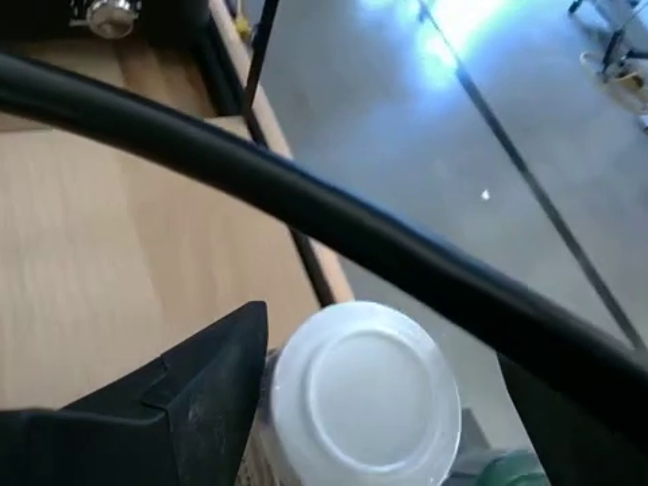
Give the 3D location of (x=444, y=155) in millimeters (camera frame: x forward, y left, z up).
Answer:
(1749, -488, 350)

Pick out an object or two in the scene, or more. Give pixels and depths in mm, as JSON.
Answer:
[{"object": "white-lidded jar", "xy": [369, 392], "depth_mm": 84}]

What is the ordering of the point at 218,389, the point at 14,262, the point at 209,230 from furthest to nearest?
the point at 209,230 > the point at 14,262 > the point at 218,389

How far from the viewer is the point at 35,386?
0.170m

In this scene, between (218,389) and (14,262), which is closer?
(218,389)

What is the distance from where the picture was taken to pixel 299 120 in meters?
1.580

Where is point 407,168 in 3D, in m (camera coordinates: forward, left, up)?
(1.644, -0.314, 0.282)

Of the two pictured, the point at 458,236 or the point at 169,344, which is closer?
the point at 169,344

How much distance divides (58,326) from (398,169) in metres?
1.527

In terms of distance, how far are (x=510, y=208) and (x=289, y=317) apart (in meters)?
1.705

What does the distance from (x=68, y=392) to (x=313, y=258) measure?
0.130m

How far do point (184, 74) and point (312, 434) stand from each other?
1.014ft

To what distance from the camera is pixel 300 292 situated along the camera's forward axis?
226 mm

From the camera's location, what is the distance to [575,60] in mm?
2469

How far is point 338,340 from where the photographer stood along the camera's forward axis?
86 millimetres

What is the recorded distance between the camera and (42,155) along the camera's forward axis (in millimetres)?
212

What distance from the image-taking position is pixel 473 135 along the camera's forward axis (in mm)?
1874

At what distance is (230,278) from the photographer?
0.216 metres
